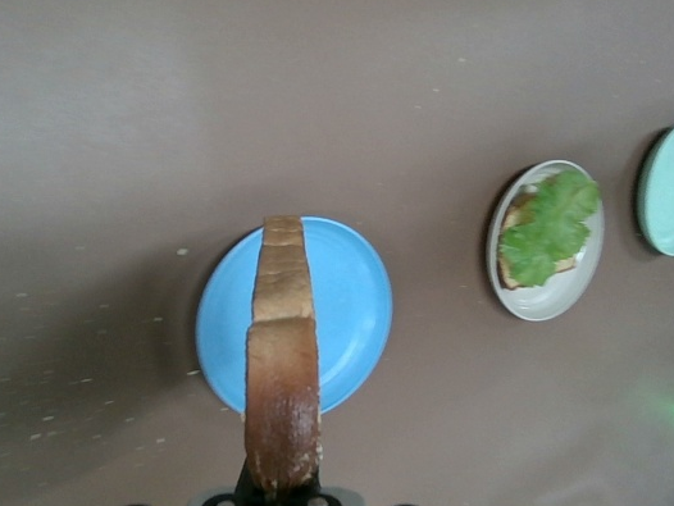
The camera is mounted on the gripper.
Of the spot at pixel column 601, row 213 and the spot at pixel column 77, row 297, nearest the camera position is the spot at pixel column 77, row 297.
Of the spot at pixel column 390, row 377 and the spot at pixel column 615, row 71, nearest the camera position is the spot at pixel column 390, row 377.
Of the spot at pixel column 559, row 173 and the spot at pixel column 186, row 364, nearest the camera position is the spot at pixel column 186, row 364.
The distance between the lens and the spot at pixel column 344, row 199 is forty-nine centimetres.
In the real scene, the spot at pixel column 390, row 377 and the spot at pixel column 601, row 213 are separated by thirty-seven centimetres, point to point.
